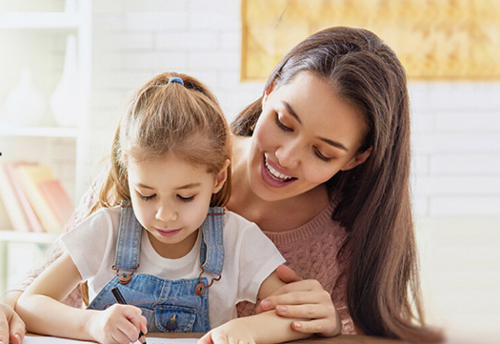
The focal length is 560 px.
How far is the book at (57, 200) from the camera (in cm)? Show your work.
Edge pixels: (40, 182), (64, 225)
True size ≈ 22.3 cm
Size in pixels = √((64 - 40)² + (225 - 182)²) = 49 px
Distance = focal length × true size / size in pixels = 560 × 22.3 / 49 = 254.9 cm
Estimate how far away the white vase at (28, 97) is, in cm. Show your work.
Edge pixels: (25, 68), (25, 126)
True size ≈ 26.1 cm
Size in pixels = 126 - 68 = 58 px
Distance = focal length × true size / size in pixels = 560 × 26.1 / 58 = 252.0 cm
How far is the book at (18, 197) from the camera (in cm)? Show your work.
Edge pixels: (0, 162), (33, 231)
True size ≈ 33.6 cm
Size in pixels = √((33 - 0)² + (231 - 162)²) = 76 px
Distance = focal length × true size / size in pixels = 560 × 33.6 / 76 = 247.6 cm
